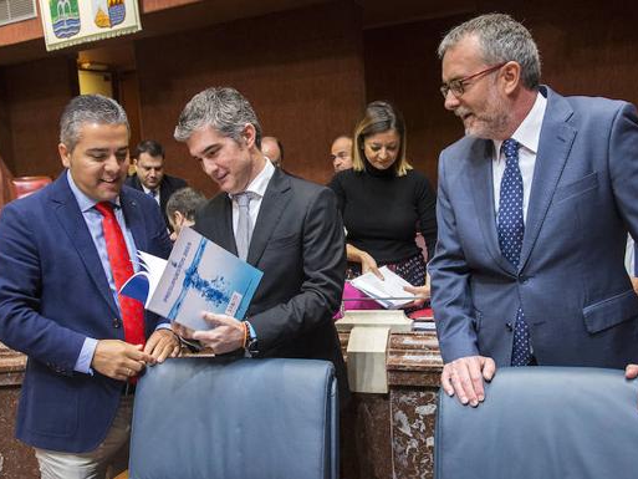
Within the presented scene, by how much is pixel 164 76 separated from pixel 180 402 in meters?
5.21

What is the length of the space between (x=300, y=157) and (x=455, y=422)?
4501 mm

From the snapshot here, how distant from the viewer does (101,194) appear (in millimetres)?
1426

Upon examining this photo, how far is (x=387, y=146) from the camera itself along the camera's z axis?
2.47 meters

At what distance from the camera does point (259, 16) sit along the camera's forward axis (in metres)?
5.36

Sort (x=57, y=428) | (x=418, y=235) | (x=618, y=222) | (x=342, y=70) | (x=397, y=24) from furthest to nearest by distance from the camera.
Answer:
1. (x=397, y=24)
2. (x=342, y=70)
3. (x=418, y=235)
4. (x=57, y=428)
5. (x=618, y=222)

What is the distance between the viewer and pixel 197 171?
19.5ft

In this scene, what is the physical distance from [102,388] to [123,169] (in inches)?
20.2

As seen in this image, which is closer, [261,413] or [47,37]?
[261,413]

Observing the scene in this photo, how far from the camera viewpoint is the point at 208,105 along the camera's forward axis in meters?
1.33

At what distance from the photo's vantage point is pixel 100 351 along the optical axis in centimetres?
134

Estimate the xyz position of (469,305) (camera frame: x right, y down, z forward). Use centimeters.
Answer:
(31, 14, 124)

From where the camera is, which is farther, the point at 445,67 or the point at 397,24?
the point at 397,24

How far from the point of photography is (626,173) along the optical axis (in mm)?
1062

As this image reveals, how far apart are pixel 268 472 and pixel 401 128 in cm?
165

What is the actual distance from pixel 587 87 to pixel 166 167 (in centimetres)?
389

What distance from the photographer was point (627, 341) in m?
1.15

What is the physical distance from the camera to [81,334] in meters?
1.36

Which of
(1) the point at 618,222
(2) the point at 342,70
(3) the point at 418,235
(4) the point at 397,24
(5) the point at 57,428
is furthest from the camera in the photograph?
(4) the point at 397,24

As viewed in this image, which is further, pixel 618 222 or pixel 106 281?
pixel 106 281

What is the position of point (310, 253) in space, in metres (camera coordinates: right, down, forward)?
(-0.02, 0.03, 1.33)

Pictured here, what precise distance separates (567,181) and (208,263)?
2.25 ft

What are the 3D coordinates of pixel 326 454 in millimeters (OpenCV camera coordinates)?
(14, 408, 1148)
